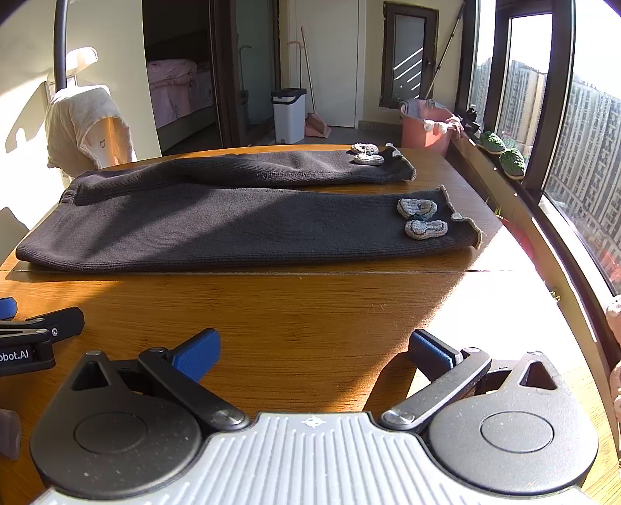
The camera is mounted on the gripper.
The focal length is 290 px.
Which is closer to where the photo was taken from, the spot at pixel (418, 84) or the spot at pixel (263, 297)?
[a] the spot at pixel (263, 297)
[b] the spot at pixel (418, 84)

[a] the spot at pixel (263, 297)

Please tell me the depth of the spot at pixel (416, 358) as seen from the camera.
[a] 0.4 feet
[b] 0.7 feet

[a] 0.4 feet

Which is closer to the camera if you compare the spot at pixel (392, 244) and the spot at pixel (415, 118)?
[a] the spot at pixel (415, 118)
[b] the spot at pixel (392, 244)

[b] the spot at pixel (392, 244)

At what distance from the camera does the spot at pixel (294, 89) appear?
[a] 5.8 feet
[b] 11.6 feet

[a] 5.8 feet

depth of the spot at pixel (266, 124)
[a] 6.4 feet
[b] 13.7 feet

[a] 6.4 feet

